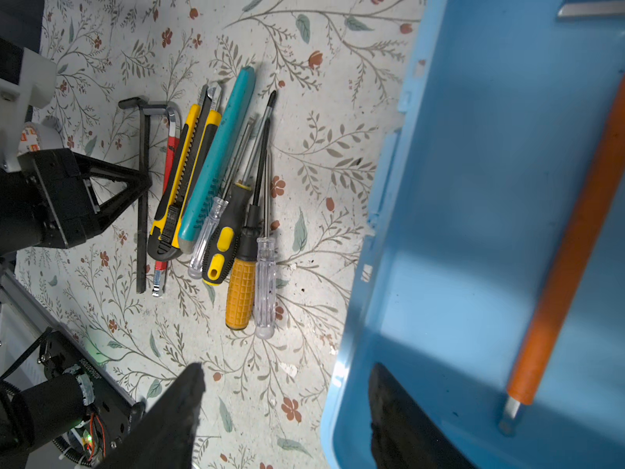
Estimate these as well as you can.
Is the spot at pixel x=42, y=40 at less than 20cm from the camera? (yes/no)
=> No
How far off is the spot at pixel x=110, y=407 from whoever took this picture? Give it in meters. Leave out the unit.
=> 0.296
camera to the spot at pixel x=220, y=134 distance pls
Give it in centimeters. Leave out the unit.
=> 20.3
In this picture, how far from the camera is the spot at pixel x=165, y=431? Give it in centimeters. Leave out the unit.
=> 6.4
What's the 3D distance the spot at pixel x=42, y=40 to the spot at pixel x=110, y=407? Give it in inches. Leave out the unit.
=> 19.4
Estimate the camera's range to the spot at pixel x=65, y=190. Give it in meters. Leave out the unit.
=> 0.174
